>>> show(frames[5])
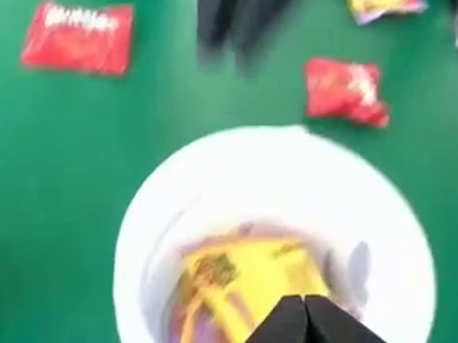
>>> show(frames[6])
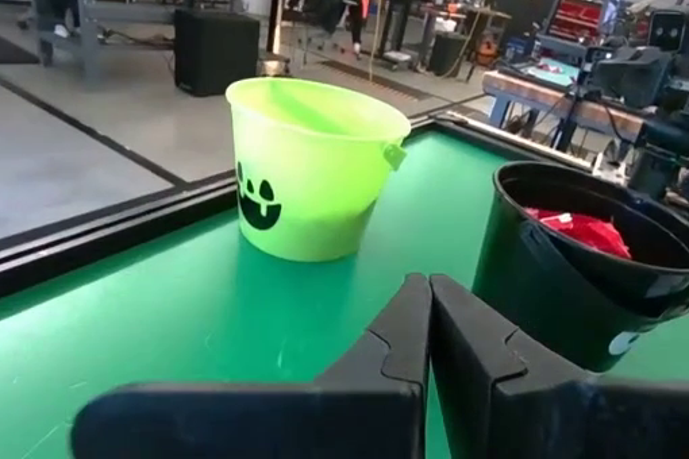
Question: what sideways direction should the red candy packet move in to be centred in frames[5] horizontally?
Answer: Right.

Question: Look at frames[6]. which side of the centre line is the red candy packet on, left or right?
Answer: Right.

